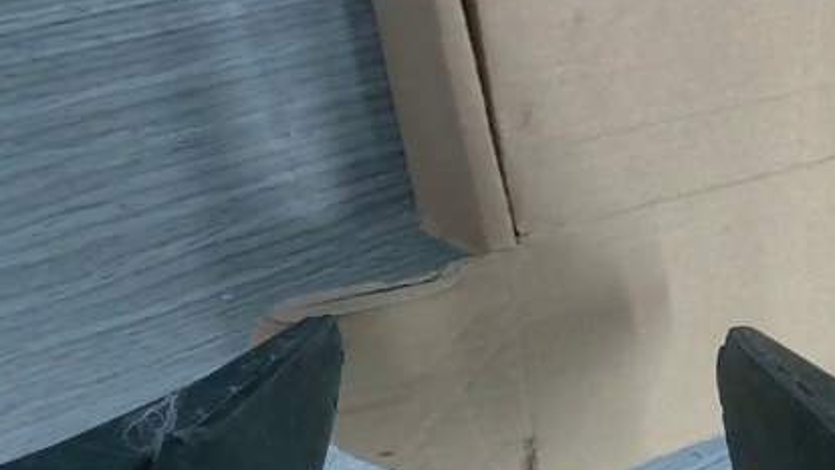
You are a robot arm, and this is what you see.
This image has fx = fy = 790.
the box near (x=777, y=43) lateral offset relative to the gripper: Right by 54 mm
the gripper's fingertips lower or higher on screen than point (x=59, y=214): Lower
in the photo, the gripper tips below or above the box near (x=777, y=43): Below
